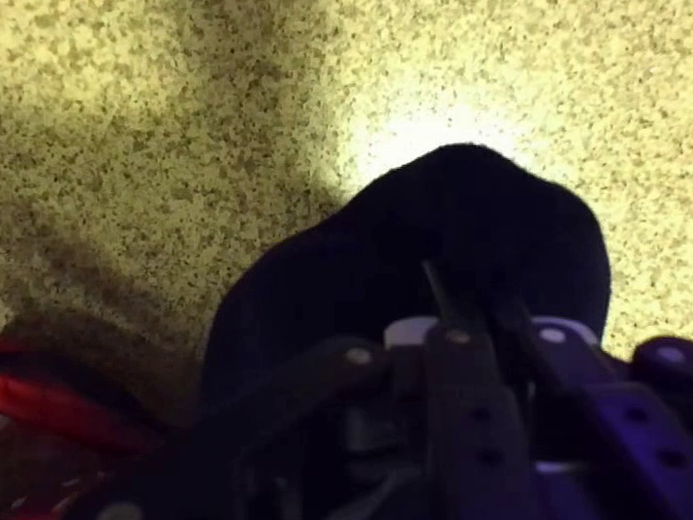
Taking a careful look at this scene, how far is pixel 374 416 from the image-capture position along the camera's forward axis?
12.1cm

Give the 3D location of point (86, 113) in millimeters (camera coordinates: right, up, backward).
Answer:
(-154, 87, -418)

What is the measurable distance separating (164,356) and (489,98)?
0.256 meters

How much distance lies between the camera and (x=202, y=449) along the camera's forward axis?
9.7cm

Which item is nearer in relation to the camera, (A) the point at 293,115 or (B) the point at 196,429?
(B) the point at 196,429

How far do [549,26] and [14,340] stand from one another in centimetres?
37.7

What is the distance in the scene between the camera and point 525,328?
0.441 ft

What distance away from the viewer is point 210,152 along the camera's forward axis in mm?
428

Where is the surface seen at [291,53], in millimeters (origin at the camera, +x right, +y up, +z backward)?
(-33, 125, -426)

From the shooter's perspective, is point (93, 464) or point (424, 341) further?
point (93, 464)

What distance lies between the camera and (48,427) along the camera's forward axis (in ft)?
1.383

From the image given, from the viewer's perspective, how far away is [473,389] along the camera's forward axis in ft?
0.346

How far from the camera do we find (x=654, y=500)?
0.084m

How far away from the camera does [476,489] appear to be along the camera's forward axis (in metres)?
0.082

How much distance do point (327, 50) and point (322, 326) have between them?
0.294m

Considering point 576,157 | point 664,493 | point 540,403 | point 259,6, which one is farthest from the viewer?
point 576,157

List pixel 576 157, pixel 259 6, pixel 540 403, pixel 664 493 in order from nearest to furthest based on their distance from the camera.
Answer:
pixel 664 493
pixel 540 403
pixel 259 6
pixel 576 157

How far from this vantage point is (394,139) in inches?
17.22

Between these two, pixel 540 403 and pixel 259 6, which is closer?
pixel 540 403

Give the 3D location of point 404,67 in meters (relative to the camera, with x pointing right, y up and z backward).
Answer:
(0.036, 0.117, -0.433)

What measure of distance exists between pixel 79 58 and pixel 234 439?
374mm

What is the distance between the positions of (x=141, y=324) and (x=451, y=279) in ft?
1.046
